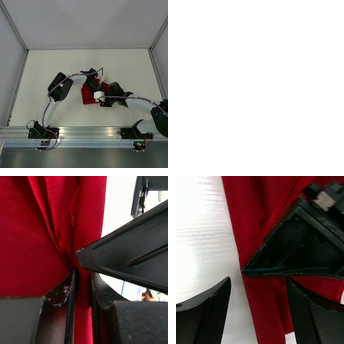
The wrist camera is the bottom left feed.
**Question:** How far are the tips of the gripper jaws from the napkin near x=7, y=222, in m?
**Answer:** 0.08 m.

